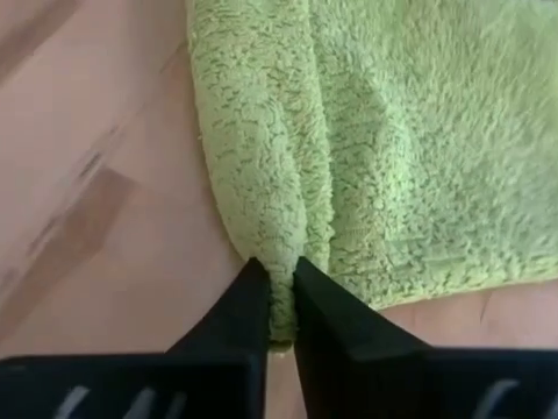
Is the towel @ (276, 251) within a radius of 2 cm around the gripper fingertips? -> yep
